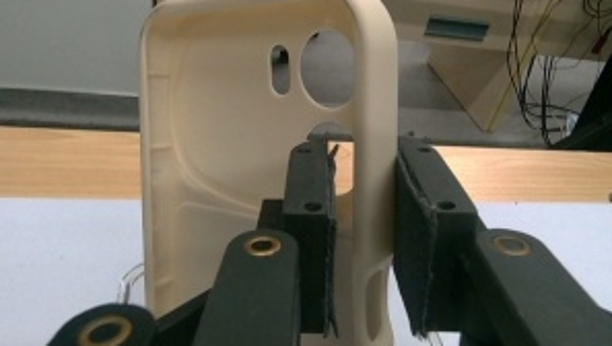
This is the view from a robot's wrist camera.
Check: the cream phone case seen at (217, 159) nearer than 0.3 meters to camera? yes
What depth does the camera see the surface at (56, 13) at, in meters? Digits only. 1.161
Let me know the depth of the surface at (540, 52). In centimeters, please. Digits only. 150.8
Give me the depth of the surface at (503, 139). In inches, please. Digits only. 66.7
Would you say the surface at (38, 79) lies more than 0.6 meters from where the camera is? yes
